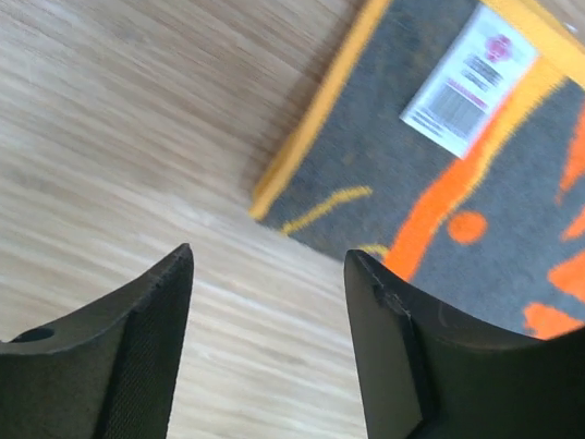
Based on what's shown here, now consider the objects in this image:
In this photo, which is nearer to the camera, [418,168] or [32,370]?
[32,370]

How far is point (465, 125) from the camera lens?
172 millimetres

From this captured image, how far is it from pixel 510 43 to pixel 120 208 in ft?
0.541

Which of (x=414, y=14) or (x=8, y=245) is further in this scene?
(x=8, y=245)

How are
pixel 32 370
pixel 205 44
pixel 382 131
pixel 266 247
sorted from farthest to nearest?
pixel 266 247 → pixel 382 131 → pixel 205 44 → pixel 32 370

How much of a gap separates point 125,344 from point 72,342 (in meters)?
0.014

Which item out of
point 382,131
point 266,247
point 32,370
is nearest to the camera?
point 32,370

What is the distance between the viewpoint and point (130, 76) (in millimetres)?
150

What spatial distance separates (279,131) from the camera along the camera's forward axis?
16.9 centimetres

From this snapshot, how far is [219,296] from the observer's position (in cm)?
20.3

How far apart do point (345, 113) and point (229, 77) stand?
0.151 ft

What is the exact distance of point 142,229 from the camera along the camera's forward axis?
0.590 ft

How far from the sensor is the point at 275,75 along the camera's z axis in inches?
6.24

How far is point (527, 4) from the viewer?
0.511ft

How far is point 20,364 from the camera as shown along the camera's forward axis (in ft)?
0.157

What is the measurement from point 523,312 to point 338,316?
0.099 metres

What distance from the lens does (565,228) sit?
0.208 m

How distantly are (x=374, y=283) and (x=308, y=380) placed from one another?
0.148 metres

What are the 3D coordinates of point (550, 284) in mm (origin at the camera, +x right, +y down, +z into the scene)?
(134, 34, 225)

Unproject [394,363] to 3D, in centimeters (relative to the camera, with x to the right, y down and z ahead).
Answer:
(2.2, 3.1, 9.4)

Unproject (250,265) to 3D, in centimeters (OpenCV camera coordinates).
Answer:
(-2.0, 2.1, 19.8)

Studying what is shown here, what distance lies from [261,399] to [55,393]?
0.666ft

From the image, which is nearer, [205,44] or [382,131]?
[205,44]
